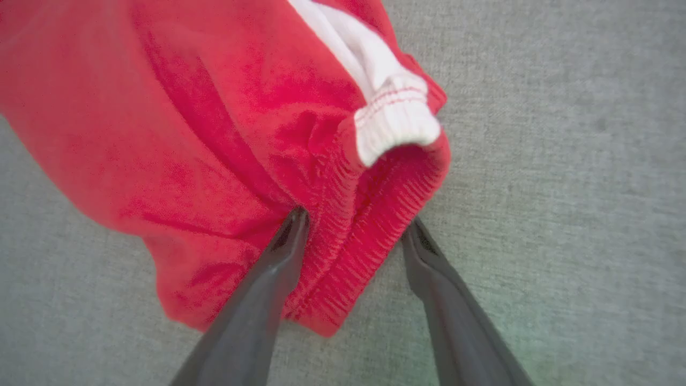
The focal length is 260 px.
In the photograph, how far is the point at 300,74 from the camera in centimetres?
10.4

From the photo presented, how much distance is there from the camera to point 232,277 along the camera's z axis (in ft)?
0.34

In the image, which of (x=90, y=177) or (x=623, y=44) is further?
(x=90, y=177)

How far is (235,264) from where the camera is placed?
104 mm

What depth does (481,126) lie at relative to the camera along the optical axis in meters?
0.10

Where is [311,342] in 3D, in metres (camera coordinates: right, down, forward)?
(-0.012, 0.057, 0.099)

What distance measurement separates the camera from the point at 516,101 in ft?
0.31

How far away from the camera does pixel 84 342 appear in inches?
4.80

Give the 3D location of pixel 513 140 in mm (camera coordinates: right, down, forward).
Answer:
(61, -18, 94)

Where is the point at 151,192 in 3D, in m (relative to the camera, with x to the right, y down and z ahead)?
(-0.084, 0.000, 0.115)

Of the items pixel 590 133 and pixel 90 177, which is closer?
pixel 590 133

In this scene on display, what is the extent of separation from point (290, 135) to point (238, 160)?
26 millimetres

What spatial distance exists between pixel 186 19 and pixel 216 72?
0.119 feet

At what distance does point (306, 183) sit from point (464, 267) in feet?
0.21

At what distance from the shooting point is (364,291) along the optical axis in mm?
99

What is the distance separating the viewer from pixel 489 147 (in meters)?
0.10

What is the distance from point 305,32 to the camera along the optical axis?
0.338ft

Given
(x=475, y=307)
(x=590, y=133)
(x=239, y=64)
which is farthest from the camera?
(x=239, y=64)

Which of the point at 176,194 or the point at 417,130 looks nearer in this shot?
the point at 417,130

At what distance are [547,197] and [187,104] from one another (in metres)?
0.15

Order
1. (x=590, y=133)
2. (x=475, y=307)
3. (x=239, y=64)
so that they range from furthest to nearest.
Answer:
(x=239, y=64) > (x=590, y=133) > (x=475, y=307)

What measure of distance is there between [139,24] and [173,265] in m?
0.12

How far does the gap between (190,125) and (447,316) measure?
0.399 ft
